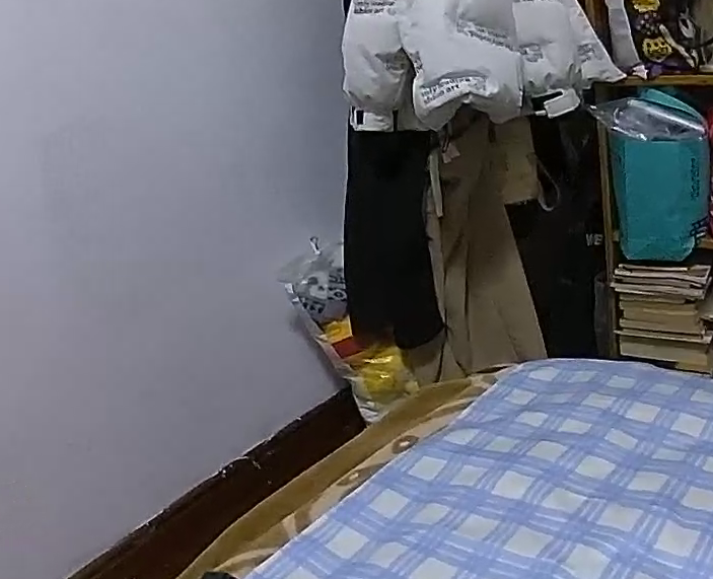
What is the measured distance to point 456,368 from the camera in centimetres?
134.4

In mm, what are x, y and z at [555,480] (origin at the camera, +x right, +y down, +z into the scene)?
(166, 160, 492)

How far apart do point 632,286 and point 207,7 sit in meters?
1.029

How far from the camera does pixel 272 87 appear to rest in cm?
130.0

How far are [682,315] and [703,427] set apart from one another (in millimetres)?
672

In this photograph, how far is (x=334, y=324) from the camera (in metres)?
1.305

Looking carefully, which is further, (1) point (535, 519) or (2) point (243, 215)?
(2) point (243, 215)

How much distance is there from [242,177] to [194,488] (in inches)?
25.59

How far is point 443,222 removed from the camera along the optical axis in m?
1.225

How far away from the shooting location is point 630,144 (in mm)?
1033

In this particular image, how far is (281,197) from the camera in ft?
4.429

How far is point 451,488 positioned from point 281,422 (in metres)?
0.931

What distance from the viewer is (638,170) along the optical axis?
104.4cm

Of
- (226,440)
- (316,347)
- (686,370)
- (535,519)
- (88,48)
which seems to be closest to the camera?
(535,519)

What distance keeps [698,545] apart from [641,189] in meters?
0.821

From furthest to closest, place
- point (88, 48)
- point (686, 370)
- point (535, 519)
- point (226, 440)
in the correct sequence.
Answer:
point (226, 440) → point (686, 370) → point (88, 48) → point (535, 519)

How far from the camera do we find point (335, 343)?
1306 mm

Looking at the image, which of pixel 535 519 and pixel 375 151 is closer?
pixel 535 519

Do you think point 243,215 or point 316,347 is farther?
point 316,347

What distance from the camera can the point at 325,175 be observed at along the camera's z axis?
1.418m

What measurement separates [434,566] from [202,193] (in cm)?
95.8

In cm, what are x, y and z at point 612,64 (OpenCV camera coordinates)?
(44.3, -43.5, 104.3)

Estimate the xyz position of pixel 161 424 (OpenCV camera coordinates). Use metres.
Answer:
(-0.401, 0.253, 1.208)
